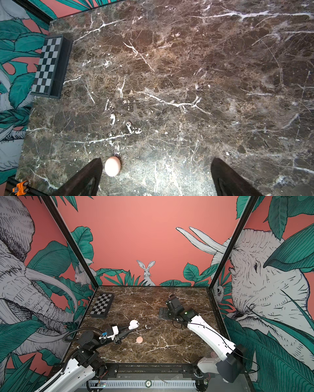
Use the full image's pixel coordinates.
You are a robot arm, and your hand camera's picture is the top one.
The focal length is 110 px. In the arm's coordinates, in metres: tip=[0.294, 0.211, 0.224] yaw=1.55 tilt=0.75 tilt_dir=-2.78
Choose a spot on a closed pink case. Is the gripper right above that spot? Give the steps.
Closed pink case: pixel (112, 166)
Going straight down, the gripper lands at: (180, 139)
Gap right in the picture ≈ -0.196 m
Gap up in the picture ≈ -0.073 m
Picture right, in the arm's axes = (cos(yaw), sin(yaw)) = (cos(1.55), sin(1.55)) = (0.021, 1.000)
Picture up, in the arm's axes = (-sin(yaw), cos(yaw)) = (-1.000, 0.021)
Move = gap right × picture right + gap up × picture up = -0.196 × (0.021, 1.000) + (-0.073) × (-1.000, 0.021) = (0.069, -0.198) m
Goal = tip + move = (0.294, 0.211) + (0.069, -0.198) = (0.363, 0.013) m
Length of the move = √(0.069² + (-0.198)²) = 0.210 m
Lined up (within 0.02 m)? 0.210 ≥ 0.02, so no
